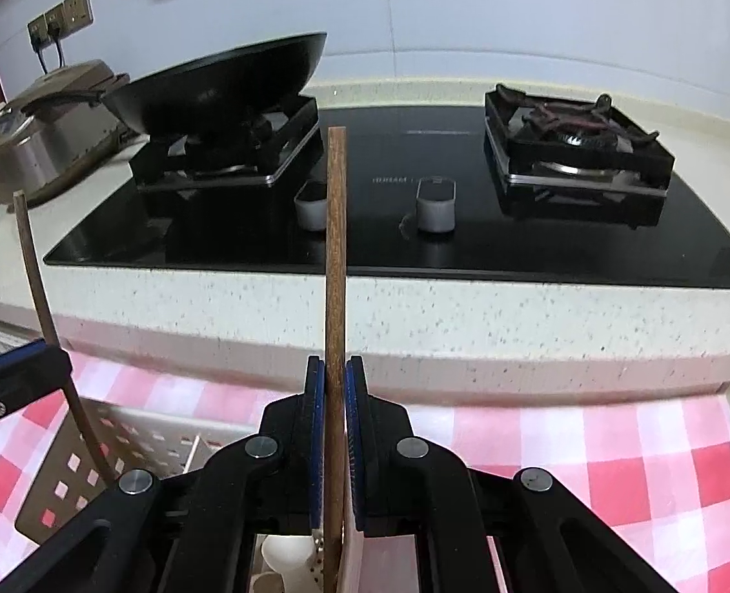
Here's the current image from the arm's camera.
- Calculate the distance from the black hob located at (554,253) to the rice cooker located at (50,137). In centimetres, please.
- 75.5cm
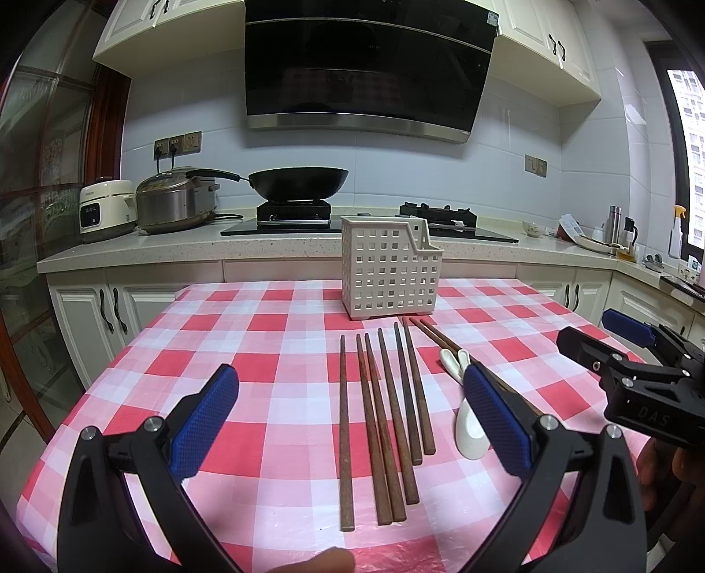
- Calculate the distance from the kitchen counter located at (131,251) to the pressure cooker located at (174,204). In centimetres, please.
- 25.8cm
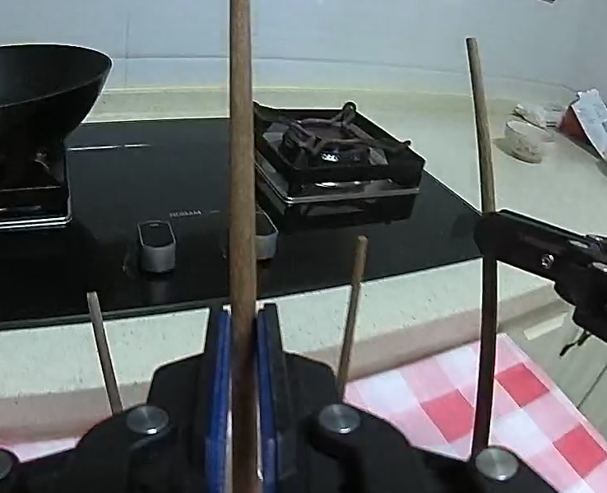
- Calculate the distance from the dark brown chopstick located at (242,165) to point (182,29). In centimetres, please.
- 77.6cm
